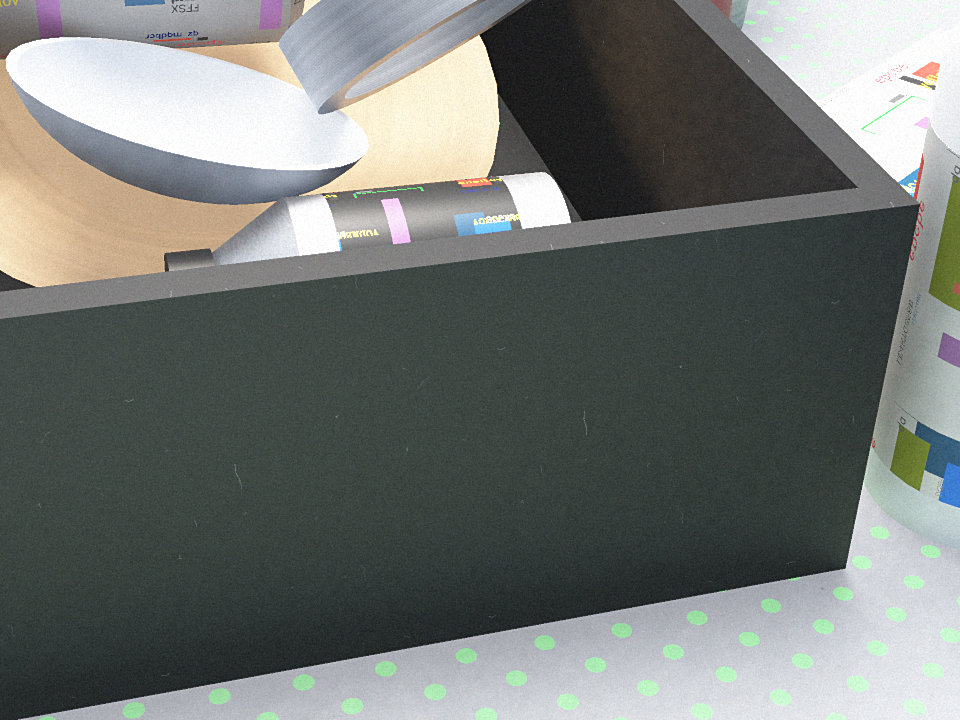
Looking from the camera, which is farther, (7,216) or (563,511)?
(7,216)

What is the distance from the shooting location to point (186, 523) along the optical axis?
1.247 ft

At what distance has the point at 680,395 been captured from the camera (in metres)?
0.400

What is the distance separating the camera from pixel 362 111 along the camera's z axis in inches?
23.12

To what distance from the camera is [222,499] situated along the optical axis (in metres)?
0.379

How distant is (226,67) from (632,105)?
0.457 ft

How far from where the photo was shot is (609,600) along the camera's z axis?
1.428 feet

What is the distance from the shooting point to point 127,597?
1.273ft

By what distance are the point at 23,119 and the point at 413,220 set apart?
173 millimetres

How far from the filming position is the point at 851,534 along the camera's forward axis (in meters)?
0.447

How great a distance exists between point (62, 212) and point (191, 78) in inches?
2.46

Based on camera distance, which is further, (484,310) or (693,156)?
(693,156)

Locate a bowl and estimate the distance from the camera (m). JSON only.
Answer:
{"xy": [182, 119], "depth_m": 0.524}

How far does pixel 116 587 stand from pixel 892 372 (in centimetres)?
22.8

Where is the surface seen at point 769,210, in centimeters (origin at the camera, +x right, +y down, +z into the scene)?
(7.0, -3.6, 38.2)

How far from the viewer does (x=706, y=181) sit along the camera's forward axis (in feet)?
1.597

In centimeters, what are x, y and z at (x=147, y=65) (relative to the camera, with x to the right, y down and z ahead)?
(-11.1, -9.9, 52.6)
